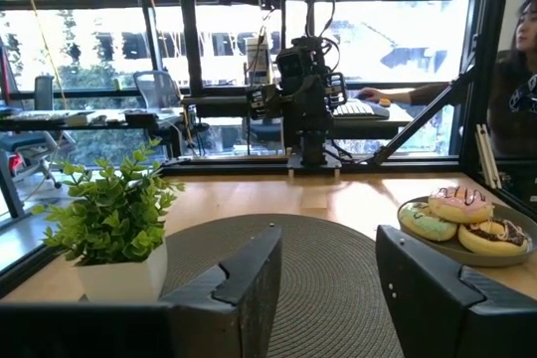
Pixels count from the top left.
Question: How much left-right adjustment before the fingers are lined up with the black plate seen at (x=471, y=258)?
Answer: Approximately 200 mm right.

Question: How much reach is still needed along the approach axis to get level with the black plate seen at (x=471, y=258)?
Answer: Estimated 249 mm.

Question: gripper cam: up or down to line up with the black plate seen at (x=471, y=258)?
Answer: Down, in the image.

